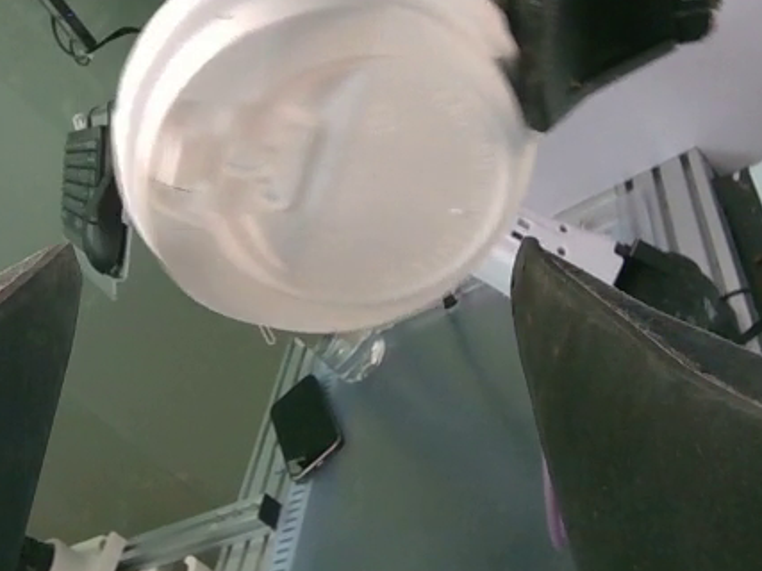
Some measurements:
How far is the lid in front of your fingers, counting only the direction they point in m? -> 0.018m
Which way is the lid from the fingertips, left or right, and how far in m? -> right 0.006m
